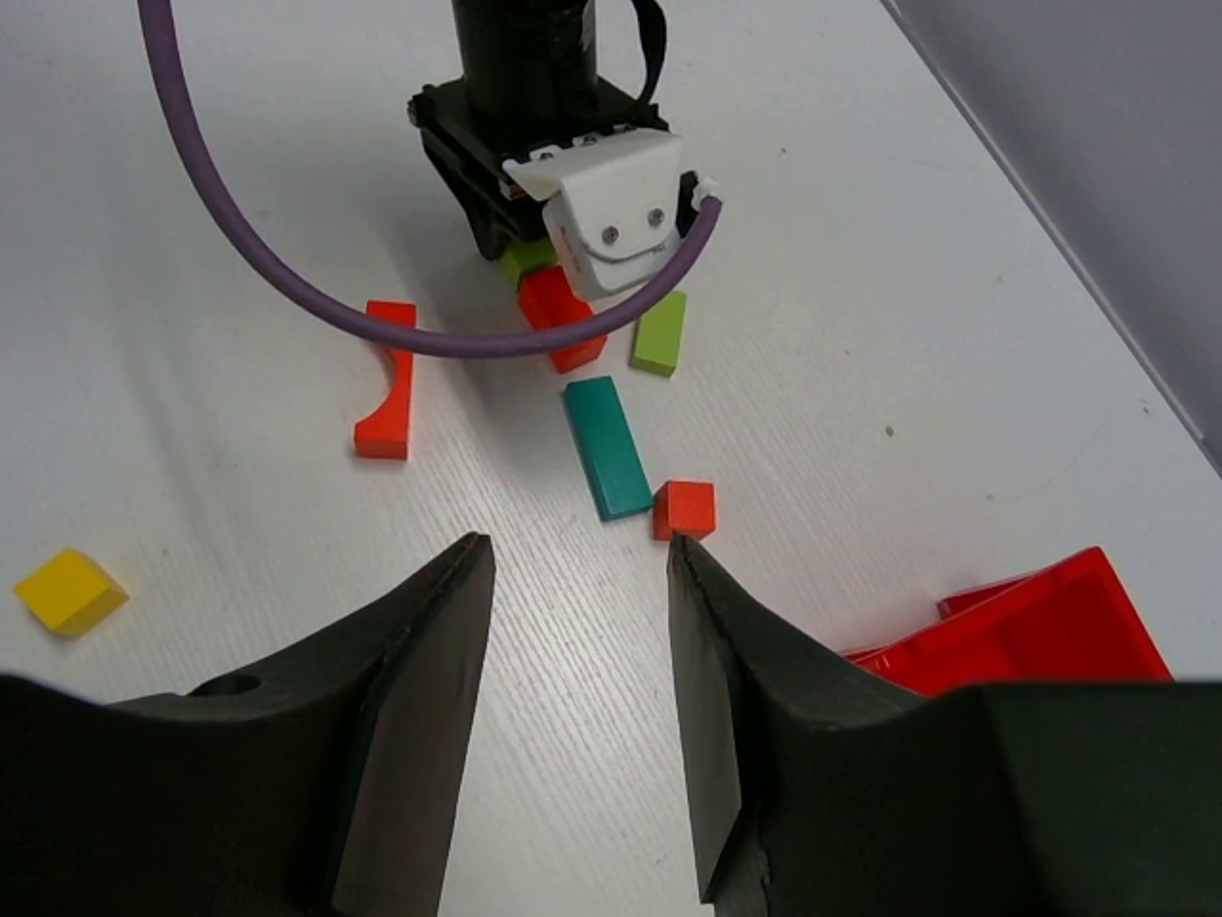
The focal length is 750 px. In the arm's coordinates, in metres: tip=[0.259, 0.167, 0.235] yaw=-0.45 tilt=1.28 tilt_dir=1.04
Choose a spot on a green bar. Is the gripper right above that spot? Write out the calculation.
Green bar: at (592, 400)
Spot straight below the gripper: (485, 676)
Gap right in the picture ≈ 0.046 m
Gap up in the picture ≈ 0.141 m
Picture right, in the arm's axes = (cos(yaw), sin(yaw)) = (cos(-0.45), sin(-0.45)) = (0.900, -0.435)
Picture up, in the arm's axes = (-sin(yaw), cos(yaw)) = (0.435, 0.900)
Move = gap right * picture right + gap up * picture up = 0.046 * (0.900, -0.435) + 0.141 * (0.435, 0.900) = (0.103, 0.107) m
Target = tip + move = (0.259, 0.167) + (0.103, 0.107) = (0.362, 0.274) m
Length of the move = sqrt(0.103^2 + 0.107^2) = 0.149 m
Lined up (within 0.02 m)? 0.149 >= 0.02, so no
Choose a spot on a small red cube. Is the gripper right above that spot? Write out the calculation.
Small red cube: at (684, 505)
Spot straight below the gripper: (485, 676)
Gap right in the picture ≈ 0.091 m
Gap up in the picture ≈ 0.083 m
Picture right, in the arm's axes = (cos(yaw), sin(yaw)) = (cos(-0.45), sin(-0.45)) = (0.900, -0.435)
Picture up, in the arm's axes = (-sin(yaw), cos(yaw)) = (0.435, 0.900)
Move = gap right * picture right + gap up * picture up = 0.091 * (0.900, -0.435) + 0.083 * (0.435, 0.900) = (0.118, 0.035) m
Target = tip + move = (0.259, 0.167) + (0.118, 0.035) = (0.377, 0.202) m
Length of the move = sqrt(0.118^2 + 0.035^2) = 0.123 m
Lined up (within 0.02 m)? 0.123 >= 0.02, so no
